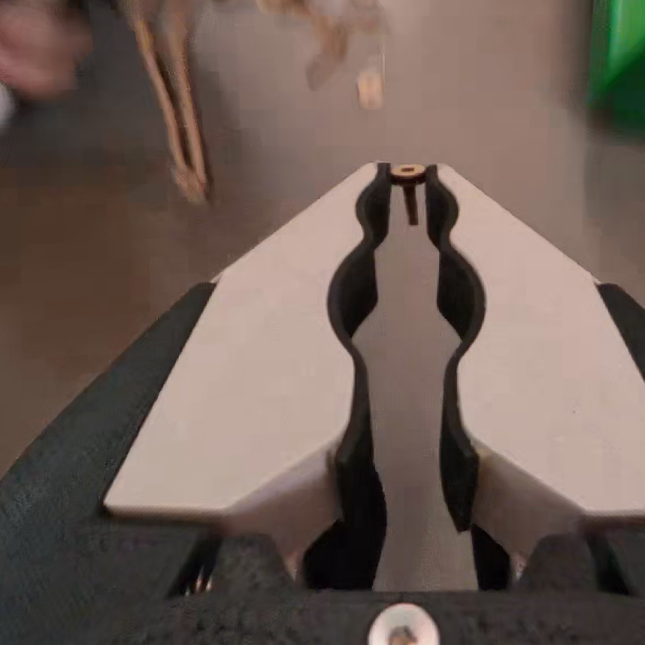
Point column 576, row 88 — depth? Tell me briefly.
That's 23.3 cm.

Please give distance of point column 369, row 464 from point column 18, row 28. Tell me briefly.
Close to 18.3 cm.

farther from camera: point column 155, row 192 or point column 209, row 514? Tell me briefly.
Point column 155, row 192 is further.

